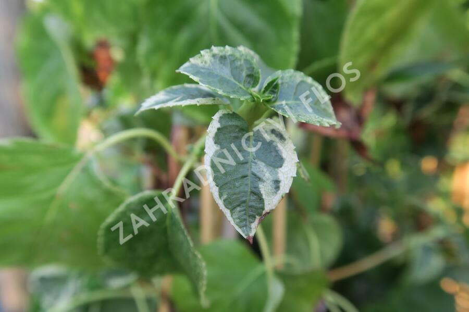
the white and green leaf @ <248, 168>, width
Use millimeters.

25 mm.

